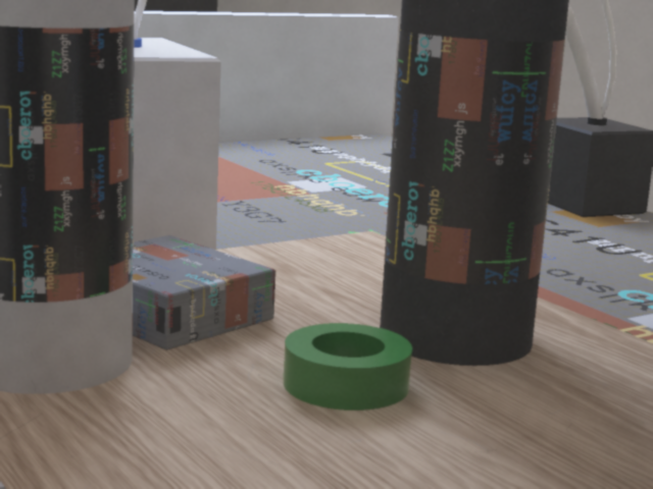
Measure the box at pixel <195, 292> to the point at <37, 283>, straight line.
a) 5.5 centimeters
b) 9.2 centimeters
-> b)
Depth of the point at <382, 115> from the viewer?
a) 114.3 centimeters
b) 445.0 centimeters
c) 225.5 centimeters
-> a)
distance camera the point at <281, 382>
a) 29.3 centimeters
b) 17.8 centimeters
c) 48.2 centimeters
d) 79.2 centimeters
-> c)
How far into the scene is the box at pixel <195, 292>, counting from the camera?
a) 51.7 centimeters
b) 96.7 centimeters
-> a)
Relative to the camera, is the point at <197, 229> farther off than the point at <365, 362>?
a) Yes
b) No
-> a)
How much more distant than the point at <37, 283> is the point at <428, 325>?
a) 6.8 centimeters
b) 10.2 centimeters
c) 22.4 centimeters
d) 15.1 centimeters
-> a)
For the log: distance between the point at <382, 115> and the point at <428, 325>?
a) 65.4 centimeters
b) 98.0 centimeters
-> a)
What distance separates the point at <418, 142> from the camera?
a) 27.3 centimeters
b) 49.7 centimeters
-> b)
